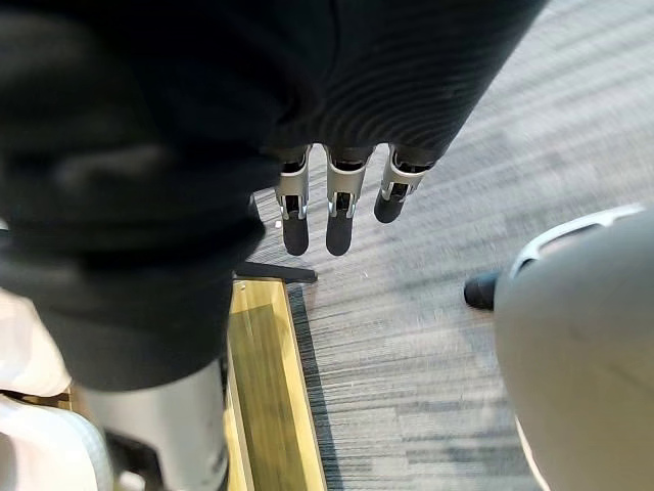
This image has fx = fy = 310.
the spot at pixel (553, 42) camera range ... 0.468 m
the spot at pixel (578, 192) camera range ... 0.446 m
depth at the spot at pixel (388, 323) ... 0.560 m
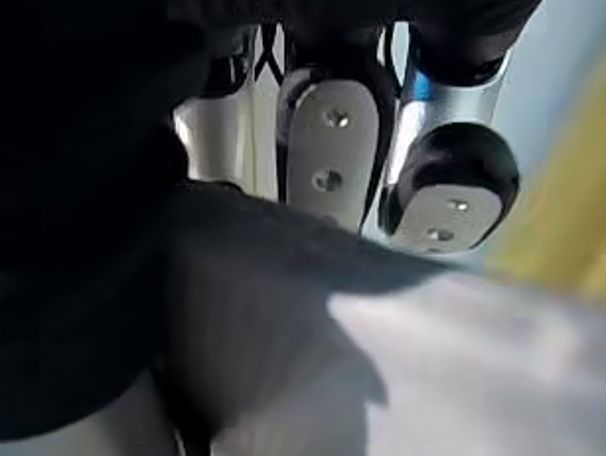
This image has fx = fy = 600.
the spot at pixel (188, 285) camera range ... 0.074 m
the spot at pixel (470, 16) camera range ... 0.077 m
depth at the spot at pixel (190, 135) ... 0.103 m
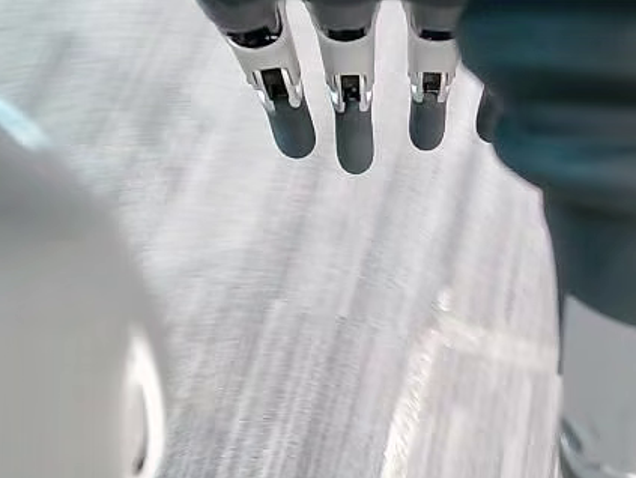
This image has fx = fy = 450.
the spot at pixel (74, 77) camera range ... 0.487 m
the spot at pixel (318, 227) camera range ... 0.544 m
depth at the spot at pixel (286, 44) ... 0.126 m
